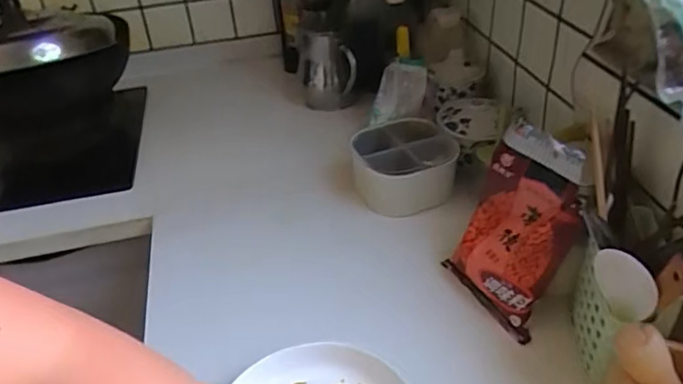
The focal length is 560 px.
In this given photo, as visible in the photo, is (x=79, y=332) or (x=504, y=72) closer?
(x=79, y=332)

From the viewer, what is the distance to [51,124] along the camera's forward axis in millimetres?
923

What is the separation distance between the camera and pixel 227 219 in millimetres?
914

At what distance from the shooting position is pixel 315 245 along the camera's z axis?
2.849ft

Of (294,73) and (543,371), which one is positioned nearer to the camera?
(543,371)

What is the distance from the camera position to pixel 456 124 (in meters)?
0.822

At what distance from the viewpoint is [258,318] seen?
928 millimetres

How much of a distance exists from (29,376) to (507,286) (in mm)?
498

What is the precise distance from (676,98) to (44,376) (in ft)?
1.735

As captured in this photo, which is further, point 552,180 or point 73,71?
point 73,71

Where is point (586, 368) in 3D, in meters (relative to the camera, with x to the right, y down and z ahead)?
(0.257, 0.186, 0.591)

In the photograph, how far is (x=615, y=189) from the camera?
1.866ft

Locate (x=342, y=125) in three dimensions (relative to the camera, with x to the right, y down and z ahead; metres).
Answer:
(0.002, -0.131, 1.115)

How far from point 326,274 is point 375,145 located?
0.214m

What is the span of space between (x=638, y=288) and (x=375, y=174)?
36.9 centimetres

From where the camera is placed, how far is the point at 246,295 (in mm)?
922

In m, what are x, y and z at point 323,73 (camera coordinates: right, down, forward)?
(-0.031, -0.208, 0.987)

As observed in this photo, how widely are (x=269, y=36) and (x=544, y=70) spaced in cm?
59.7

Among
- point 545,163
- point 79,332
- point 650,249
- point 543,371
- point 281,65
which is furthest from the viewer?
point 281,65

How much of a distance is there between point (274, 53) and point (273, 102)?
16.6 centimetres

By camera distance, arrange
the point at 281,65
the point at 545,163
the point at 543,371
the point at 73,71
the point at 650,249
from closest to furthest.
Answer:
the point at 650,249, the point at 545,163, the point at 543,371, the point at 73,71, the point at 281,65

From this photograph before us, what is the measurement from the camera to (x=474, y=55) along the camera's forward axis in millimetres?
860

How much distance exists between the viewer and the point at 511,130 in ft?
2.061
